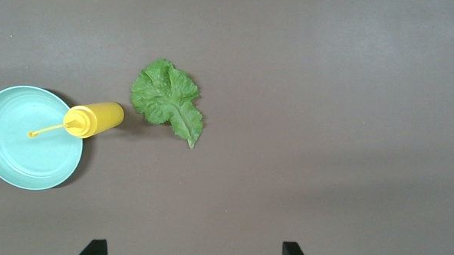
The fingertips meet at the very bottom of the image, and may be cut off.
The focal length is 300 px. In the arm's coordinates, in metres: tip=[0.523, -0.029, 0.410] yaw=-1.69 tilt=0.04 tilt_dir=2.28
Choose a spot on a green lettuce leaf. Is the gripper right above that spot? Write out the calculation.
Green lettuce leaf: pixel (165, 91)
Where the gripper would land: (214, 141)
Offset right in the image ≈ -0.090 m
Offset up in the image ≈ 0.095 m
Image right, in the arm's axes = (cos(yaw), sin(yaw)) = (cos(-1.69), sin(-1.69)) = (-0.119, -0.993)
Image up, in the arm's axes = (-sin(yaw), cos(yaw)) = (0.993, -0.119)
Move = offset right × image right + offset up × image up = -0.090 × (-0.119, -0.993) + 0.095 × (0.993, -0.119) = (0.105, 0.078) m
Goal = tip + move = (0.523, -0.029) + (0.105, 0.078) = (0.628, 0.049) m
Distance to move = √(0.105² + 0.078²) = 0.131 m
Lined up (within 0.02 m)? 0.131 ≥ 0.02, so no
